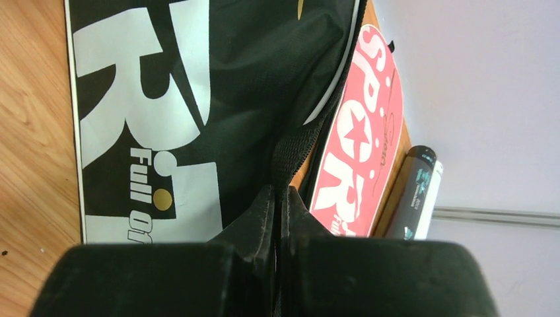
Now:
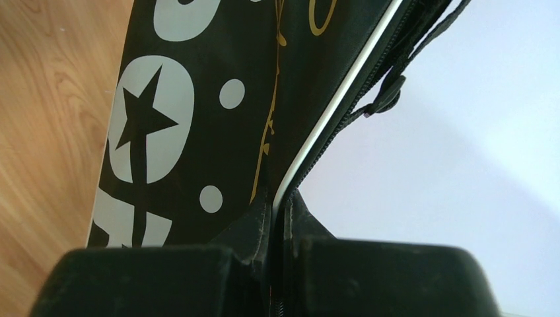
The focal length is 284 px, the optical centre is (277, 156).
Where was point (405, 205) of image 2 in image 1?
out of view
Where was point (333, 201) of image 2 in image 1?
[474, 113]
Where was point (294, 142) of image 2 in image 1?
moved
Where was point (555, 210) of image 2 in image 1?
out of view
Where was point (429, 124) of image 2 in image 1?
out of view
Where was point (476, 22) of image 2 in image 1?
out of view
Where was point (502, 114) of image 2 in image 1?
out of view
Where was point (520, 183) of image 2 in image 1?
out of view
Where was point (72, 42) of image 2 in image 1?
out of view
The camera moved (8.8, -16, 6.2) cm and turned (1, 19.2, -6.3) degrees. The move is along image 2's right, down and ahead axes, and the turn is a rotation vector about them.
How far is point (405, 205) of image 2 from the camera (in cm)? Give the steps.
In image 1: out of view, so can't triangulate
Estimated depth ≈ 64.3 cm
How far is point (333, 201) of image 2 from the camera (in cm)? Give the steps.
In image 1: (474, 113)
Lens distortion: small
Without the rotation = (474, 113) rotated by (-1, -19.2, 6.3) degrees = (359, 138)
Disparity in y = 138 − 201 = -63 px
Pixels from centre = 138 − 156 = -18 px
Depth = (focal length × move down − pixels from centre × move ahead) ÷ disparity = (284 × (-16) − (-18) × 6.2) ÷ (-63) = (-4544 − (-111.6)) ÷ (-63) = -4432.4 ÷ (-63) = 70.4 cm
